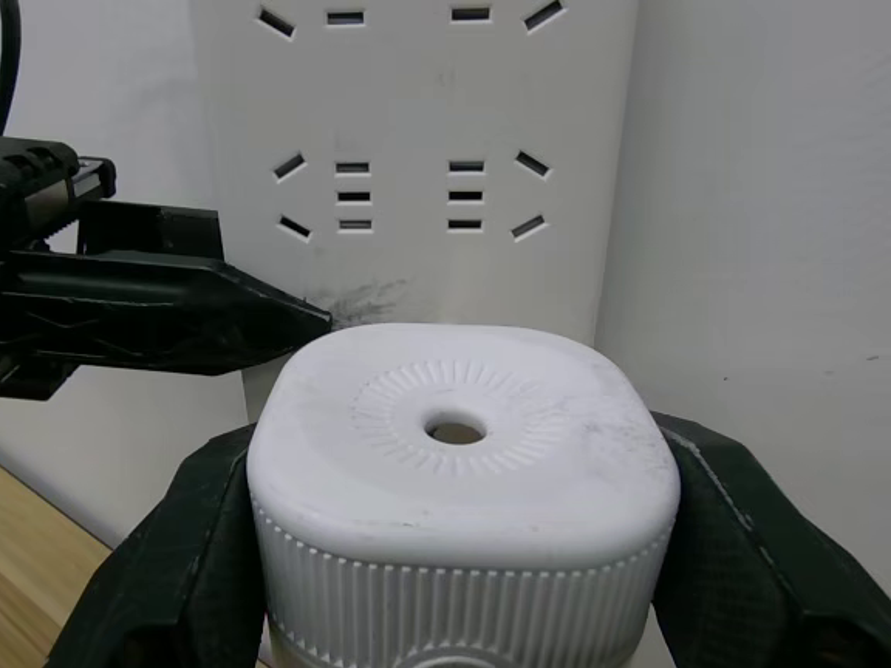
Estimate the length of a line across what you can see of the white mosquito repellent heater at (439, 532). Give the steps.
True size ≈ 4.9 cm
Edges: (257, 532), (670, 532)
Apparent size = 670 − 257 = 413 px
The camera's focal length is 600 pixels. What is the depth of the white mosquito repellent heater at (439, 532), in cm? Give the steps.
Depth = focal length × true size / apparent size = 600 × 4.9 / 413 = 7.1 cm
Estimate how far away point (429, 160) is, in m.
0.12
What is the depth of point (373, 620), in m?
0.07
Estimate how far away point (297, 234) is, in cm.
12.7
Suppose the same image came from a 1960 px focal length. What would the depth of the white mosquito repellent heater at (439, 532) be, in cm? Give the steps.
Depth = focal length × true size / apparent size = 1960 × 4.9 / 413 = 23.3 cm
